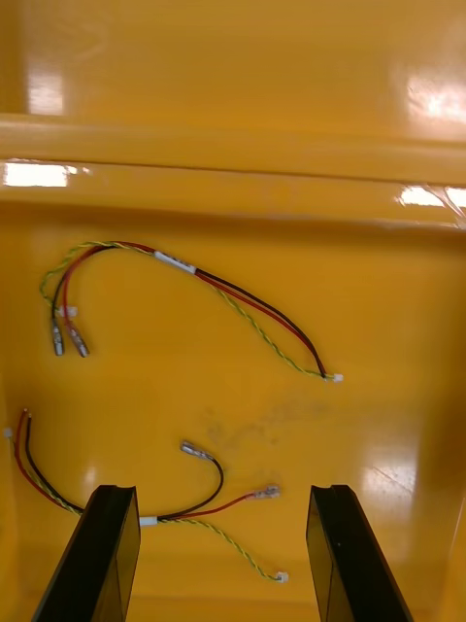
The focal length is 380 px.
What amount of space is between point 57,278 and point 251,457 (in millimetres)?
160

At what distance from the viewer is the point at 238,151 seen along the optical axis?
0.460ft

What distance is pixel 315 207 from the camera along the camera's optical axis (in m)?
0.145

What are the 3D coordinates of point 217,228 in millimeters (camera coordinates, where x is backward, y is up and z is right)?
(-210, 45, -4)

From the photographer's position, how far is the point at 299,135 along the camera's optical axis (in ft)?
0.460

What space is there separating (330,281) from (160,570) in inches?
9.05

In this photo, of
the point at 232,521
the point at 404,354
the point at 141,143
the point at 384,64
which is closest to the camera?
the point at 141,143

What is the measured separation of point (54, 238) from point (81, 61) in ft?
0.295

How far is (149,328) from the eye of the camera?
0.731 ft

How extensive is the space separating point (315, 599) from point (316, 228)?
0.856 ft

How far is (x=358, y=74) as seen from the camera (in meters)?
0.191

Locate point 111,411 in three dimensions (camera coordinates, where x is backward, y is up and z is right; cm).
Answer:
(-23.6, -6.2, -7.0)

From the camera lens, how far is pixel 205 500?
0.252 m

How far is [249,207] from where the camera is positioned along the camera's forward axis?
0.145 metres

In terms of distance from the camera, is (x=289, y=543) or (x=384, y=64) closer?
(x=384, y=64)

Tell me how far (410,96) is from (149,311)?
179 millimetres

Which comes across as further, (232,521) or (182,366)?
(232,521)

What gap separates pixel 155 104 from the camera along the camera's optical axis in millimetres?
194

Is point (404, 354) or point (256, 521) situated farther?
point (256, 521)

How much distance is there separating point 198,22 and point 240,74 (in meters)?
0.031

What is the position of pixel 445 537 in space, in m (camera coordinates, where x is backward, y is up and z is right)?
(-0.261, -0.156, 0.152)

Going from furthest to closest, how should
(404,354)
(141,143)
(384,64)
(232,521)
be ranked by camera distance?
(232,521) > (404,354) > (384,64) > (141,143)

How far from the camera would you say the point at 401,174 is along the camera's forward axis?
14.1cm
